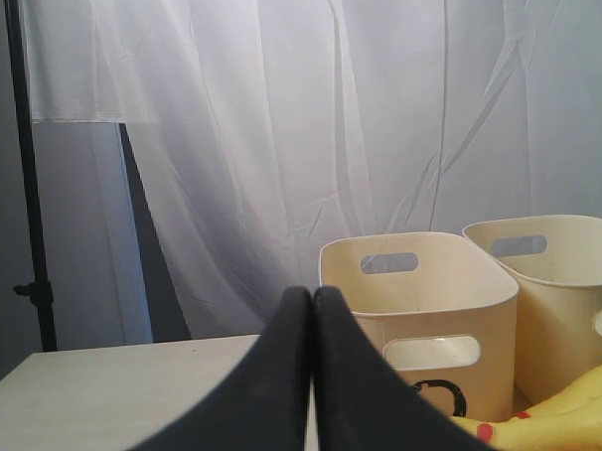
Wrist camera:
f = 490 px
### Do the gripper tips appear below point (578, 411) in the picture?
no

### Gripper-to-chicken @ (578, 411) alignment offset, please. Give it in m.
0.205 right and 0.220 down

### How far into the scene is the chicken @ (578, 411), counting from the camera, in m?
0.378

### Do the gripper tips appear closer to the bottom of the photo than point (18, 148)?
yes

